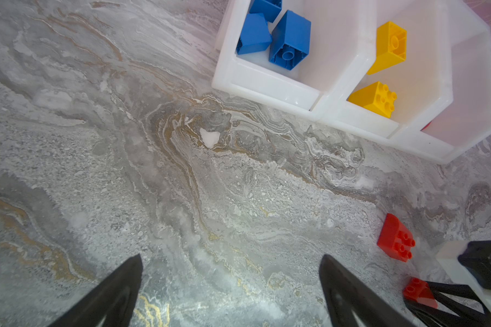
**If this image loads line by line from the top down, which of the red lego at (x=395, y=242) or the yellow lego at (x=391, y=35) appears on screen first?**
the yellow lego

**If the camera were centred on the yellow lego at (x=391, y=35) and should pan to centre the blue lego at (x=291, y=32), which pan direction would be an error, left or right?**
right

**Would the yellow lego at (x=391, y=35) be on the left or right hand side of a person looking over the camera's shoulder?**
right

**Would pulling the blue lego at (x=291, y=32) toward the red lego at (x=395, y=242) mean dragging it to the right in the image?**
yes

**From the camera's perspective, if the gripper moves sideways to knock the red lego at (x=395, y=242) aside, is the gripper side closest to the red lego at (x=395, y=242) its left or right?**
right

